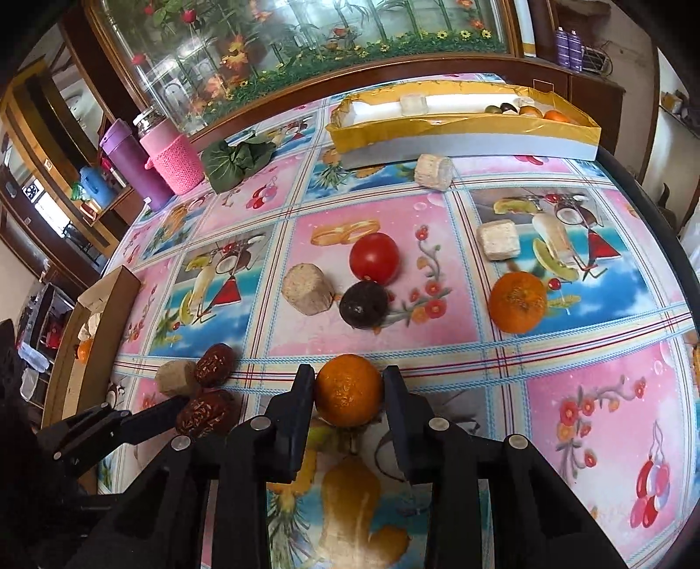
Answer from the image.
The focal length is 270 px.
### At a 4 centimetres opening, is the dark plum too wide for the gripper fingers?
no

### Look at the red tomato at (375, 257): is the larger orange at (517, 302) to its left or its right in the photo?
right

### which direction does the dark plum need to be dragged to reach the larger orange at (517, 302), right or left?
right

### On screen, must the small round orange mandarin move down or up to reach the red tomato at (375, 257)?
up

